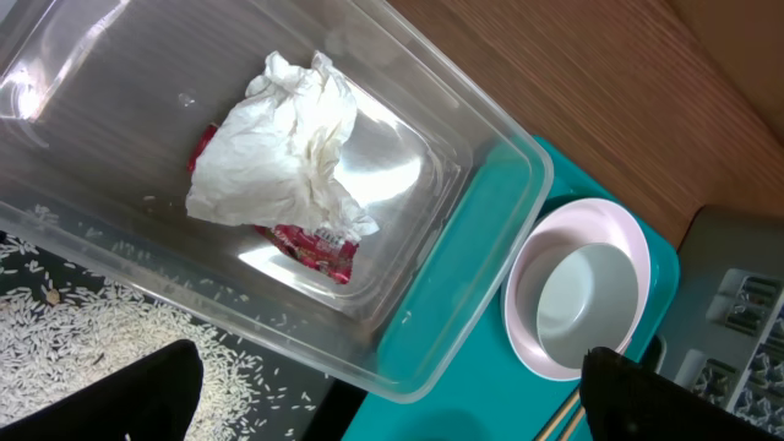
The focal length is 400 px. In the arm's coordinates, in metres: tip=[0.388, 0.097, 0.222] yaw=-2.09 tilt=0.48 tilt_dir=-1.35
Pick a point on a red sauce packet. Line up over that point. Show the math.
Red sauce packet: pixel (320, 250)
Where the gripper would land: (292, 234)
Offset right in the image ≈ 0.019 m
Offset up in the image ≈ -0.013 m
Image right, in the arm's axes = (cos(yaw), sin(yaw)) = (cos(-2.09), sin(-2.09)) = (-0.496, -0.868)
Image up, in the arm's axes = (-sin(yaw), cos(yaw)) = (0.868, -0.496)
Move = offset right × image right + offset up × image up = 0.019 × (-0.496, -0.868) + (-0.013) × (0.868, -0.496) = (-0.021, -0.010) m
Goal = tip + move = (0.388, 0.097) + (-0.021, -0.010) = (0.367, 0.087) m
Length of the move = √((-0.021)² + (-0.010)²) = 0.023 m
Lined up to begin with (within 0.02 m)? 0.023 ≥ 0.02, so no
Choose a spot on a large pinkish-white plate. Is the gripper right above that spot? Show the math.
Large pinkish-white plate: pixel (592, 221)
Where the gripper would land: (292, 234)
Offset right in the image ≈ 0.296 m
Offset up in the image ≈ -0.007 m (measured in the arm's xy plane; from this camera angle, the point appears above the landing spot)
Image right, in the arm's axes = (cos(yaw), sin(yaw)) = (cos(-2.09), sin(-2.09)) = (-0.496, -0.868)
Image up, in the arm's axes = (-sin(yaw), cos(yaw)) = (0.868, -0.496)
Move = offset right × image right + offset up × image up = 0.296 × (-0.496, -0.868) + (-0.007) × (0.868, -0.496) = (-0.153, -0.253) m
Goal = tip + move = (0.388, 0.097) + (-0.153, -0.253) = (0.235, -0.156) m
Length of the move = √((-0.153)² + (-0.253)²) = 0.296 m
Lined up (within 0.02 m)? 0.296 ≥ 0.02, so no
